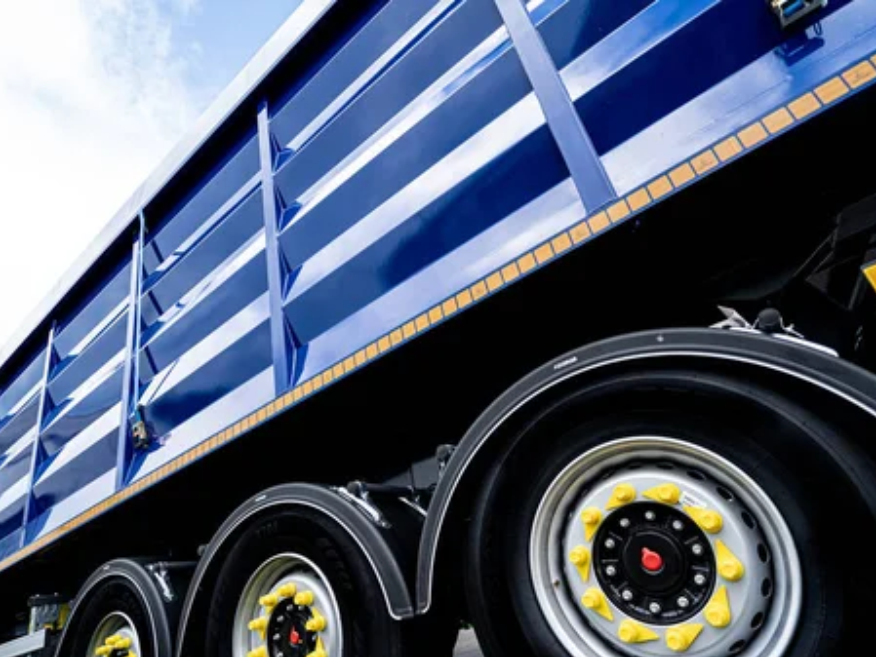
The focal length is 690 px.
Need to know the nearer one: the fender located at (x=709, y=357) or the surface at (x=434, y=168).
the fender located at (x=709, y=357)

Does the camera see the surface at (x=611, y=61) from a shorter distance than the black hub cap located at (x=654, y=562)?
nope

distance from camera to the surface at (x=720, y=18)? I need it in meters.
1.71 m

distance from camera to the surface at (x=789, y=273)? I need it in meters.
1.78 m

